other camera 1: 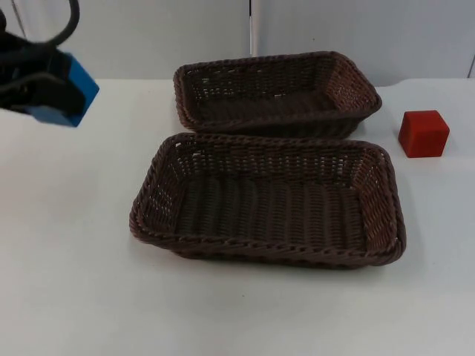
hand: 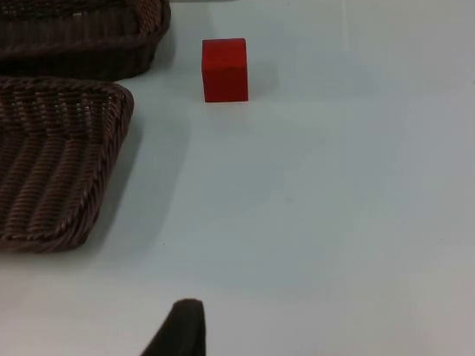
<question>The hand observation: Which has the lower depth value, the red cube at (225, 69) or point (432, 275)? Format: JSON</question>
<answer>{"result": "point (432, 275)"}</answer>
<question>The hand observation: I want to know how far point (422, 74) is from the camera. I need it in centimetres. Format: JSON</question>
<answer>{"result_cm": 61.1}</answer>
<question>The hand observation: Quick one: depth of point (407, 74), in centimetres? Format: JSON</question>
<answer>{"result_cm": 61.2}</answer>
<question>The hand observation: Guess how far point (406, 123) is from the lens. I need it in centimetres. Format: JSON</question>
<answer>{"result_cm": 55.9}</answer>
